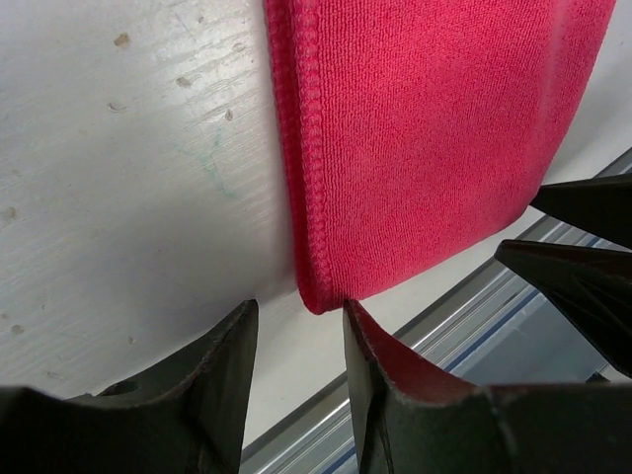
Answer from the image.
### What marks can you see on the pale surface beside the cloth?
The surface has scattered small brownish spots and chips, along with a faint greenish scribble.

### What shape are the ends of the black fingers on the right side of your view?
They taper to narrow, pointed tips.

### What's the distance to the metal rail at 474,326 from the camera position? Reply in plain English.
In this image, the depth of the metal rail at 474,326 is roughly 11.2 inches.

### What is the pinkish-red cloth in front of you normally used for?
Drying or wiping things

